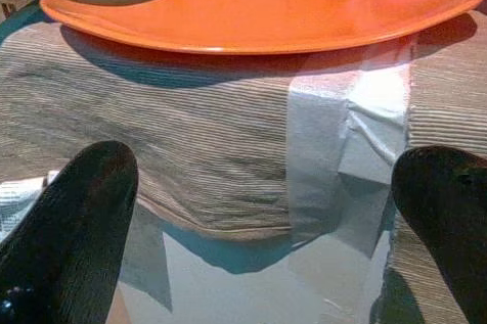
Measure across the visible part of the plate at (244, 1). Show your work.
True size ≈ 21.2 cm
Endpoints: (40, 1), (481, 1)
Apparent size = 481 - 40 = 441 px
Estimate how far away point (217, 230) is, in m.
0.216
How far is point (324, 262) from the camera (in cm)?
23.4
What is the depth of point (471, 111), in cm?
14.4
